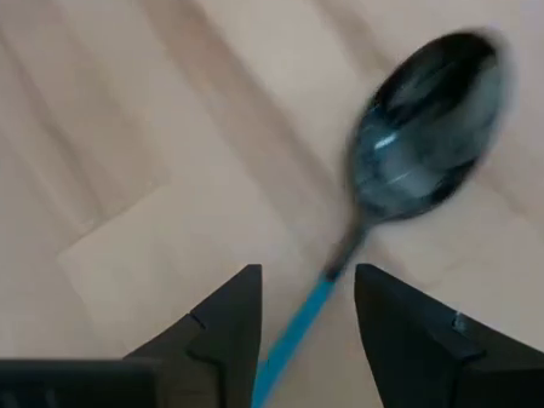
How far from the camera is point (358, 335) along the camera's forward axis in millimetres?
125

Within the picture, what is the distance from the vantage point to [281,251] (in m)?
0.131

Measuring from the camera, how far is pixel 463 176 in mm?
125

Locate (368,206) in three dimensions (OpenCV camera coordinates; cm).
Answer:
(3.1, 0.1, 12.6)

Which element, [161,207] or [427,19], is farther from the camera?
[427,19]

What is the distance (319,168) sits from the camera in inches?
5.48

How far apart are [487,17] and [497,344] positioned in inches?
5.84

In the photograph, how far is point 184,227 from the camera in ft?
0.434

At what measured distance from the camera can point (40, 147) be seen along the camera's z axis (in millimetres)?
137

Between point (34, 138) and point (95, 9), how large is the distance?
5.7 centimetres

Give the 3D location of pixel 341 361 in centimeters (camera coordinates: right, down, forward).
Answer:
(2.2, 5.0, 12.3)

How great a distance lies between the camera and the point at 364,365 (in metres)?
0.123

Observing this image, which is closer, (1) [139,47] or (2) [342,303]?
(2) [342,303]

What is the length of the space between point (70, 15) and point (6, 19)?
0.080 ft

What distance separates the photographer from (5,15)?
0.150 m

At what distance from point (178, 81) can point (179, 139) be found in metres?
0.023

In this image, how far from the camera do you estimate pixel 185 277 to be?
128mm

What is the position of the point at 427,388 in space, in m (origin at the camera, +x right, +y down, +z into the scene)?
(0.027, 0.032, 0.066)

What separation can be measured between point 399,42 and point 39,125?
0.457 ft

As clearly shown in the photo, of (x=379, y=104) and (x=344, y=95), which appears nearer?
(x=379, y=104)

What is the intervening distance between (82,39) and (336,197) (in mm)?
113
